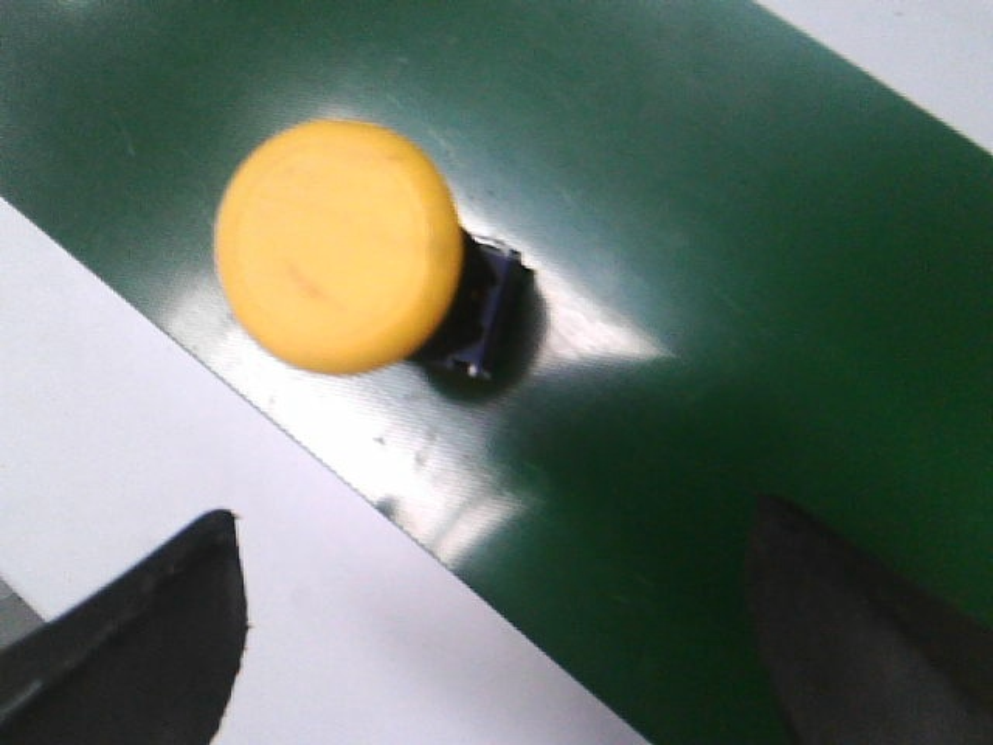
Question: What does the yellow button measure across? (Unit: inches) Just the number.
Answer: 1.4

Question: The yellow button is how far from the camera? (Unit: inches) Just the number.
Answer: 4.3

